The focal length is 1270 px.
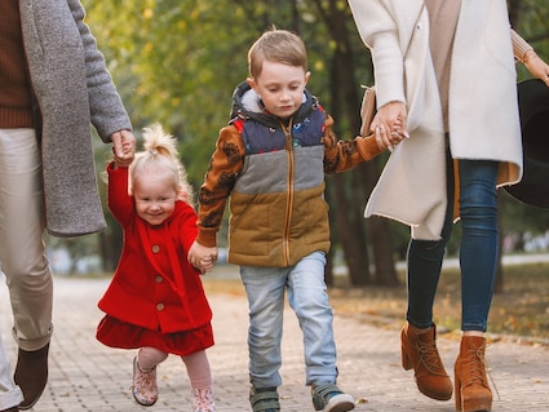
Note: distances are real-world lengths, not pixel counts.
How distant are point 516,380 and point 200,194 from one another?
253 cm

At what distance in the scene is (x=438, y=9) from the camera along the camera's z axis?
5.54 metres

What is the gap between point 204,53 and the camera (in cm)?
2460

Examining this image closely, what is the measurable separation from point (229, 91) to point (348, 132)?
325cm

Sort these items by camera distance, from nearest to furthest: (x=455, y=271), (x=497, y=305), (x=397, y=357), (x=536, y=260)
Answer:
(x=397, y=357) → (x=497, y=305) → (x=455, y=271) → (x=536, y=260)

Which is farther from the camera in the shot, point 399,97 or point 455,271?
point 455,271

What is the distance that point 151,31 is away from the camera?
23508 mm

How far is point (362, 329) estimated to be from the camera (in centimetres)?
1254

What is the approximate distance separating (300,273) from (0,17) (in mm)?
1609

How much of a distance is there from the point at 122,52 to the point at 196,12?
305 centimetres

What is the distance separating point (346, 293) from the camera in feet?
69.9

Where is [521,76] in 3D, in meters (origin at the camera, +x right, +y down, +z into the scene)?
(3.33, -1.74, 17.30)

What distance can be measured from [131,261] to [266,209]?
2.48 feet

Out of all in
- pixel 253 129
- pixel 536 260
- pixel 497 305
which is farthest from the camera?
pixel 536 260

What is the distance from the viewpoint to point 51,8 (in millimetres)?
5152

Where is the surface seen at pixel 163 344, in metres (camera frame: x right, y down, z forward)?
(-0.49, 0.61, 5.59)

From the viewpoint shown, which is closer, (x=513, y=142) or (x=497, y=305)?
(x=513, y=142)

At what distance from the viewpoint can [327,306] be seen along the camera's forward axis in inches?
205

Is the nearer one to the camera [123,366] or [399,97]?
[399,97]

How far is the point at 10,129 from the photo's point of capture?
518cm

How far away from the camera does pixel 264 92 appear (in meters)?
5.20

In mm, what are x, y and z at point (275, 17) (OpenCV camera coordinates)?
(24, -3512, 23715)

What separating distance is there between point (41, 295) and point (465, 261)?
1.81 meters
